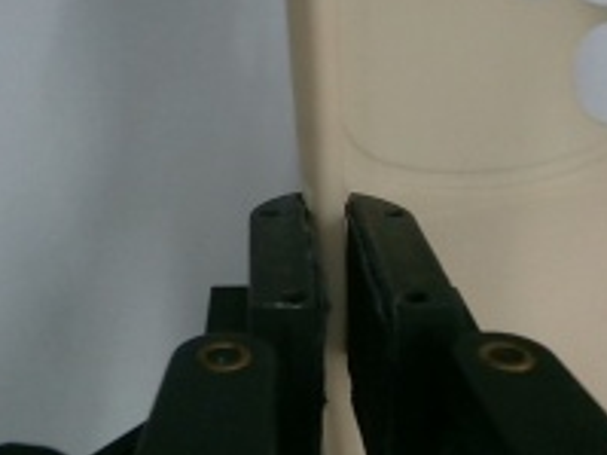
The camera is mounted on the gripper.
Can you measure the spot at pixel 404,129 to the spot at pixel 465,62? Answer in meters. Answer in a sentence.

It comes to 0.017 metres.

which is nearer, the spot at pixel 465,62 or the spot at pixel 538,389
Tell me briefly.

The spot at pixel 538,389, by the look of it.

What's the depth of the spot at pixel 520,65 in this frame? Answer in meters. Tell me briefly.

About 0.118 metres from the camera.

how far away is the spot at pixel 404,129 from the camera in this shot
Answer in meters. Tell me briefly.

About 0.112 metres from the camera.

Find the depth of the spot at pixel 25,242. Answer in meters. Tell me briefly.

Depth: 0.130 metres.

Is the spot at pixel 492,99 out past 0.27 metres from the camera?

No.

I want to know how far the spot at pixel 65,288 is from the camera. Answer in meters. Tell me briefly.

Depth: 0.132 metres.

